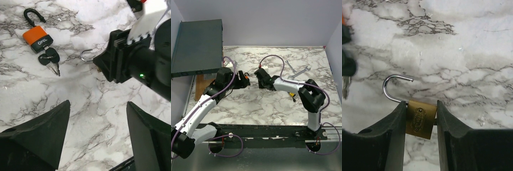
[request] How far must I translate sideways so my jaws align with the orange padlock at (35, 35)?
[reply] 13.2 cm left
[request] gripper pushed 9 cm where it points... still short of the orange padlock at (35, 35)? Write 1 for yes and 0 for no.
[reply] 1
